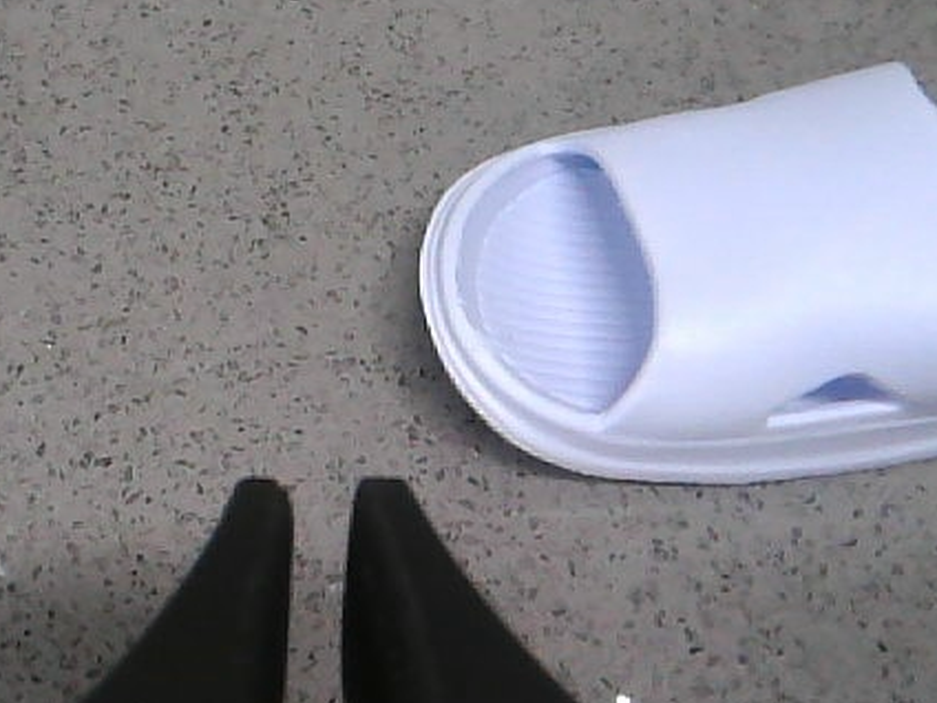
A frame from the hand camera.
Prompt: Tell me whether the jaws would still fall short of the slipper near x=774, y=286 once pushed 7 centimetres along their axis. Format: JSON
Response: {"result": true}

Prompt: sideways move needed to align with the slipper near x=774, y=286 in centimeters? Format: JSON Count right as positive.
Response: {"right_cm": 10.1}

